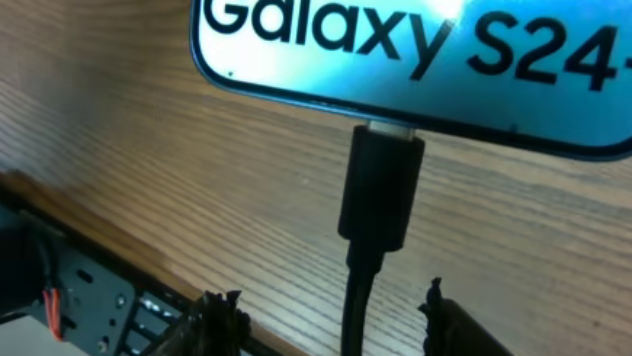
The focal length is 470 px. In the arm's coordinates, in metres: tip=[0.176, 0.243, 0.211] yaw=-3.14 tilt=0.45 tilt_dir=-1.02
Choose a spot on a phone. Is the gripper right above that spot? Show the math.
Phone: pixel (472, 13)
Spot straight below the gripper: (421, 187)
Error right in the image: about 0.025 m
Error up in the image: about 0.055 m
Image right, in the arm's axes = (cos(yaw), sin(yaw)) = (cos(-3.14), sin(-3.14)) = (-1.000, -0.002)
Image up, in the arm's axes = (-sin(yaw), cos(yaw)) = (0.002, -1.000)
Move = error right * image right + error up * image up = 0.025 * (-1.000, -0.002) + 0.055 * (0.002, -1.000) = (-0.025, -0.055) m
New position = tip + move = (0.176, 0.243) + (-0.025, -0.055) = (0.151, 0.188) m
Distance to move = sqrt((-0.025)^2 + (-0.055)^2) = 0.060 m
Lined up (within 0.02 m)? 0.060 >= 0.02, so no
